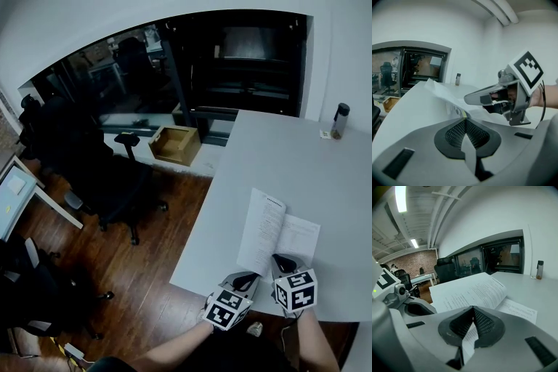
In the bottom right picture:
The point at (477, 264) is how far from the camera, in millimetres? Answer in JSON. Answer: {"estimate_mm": 1664}
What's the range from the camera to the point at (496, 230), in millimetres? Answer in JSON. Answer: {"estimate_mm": 601}
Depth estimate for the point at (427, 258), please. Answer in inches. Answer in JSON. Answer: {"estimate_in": 138.9}
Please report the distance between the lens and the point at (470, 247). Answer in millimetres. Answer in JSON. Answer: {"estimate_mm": 1511}
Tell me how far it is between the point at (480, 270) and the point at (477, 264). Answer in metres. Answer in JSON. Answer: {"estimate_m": 0.202}
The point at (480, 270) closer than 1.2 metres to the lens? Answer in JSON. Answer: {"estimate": false}
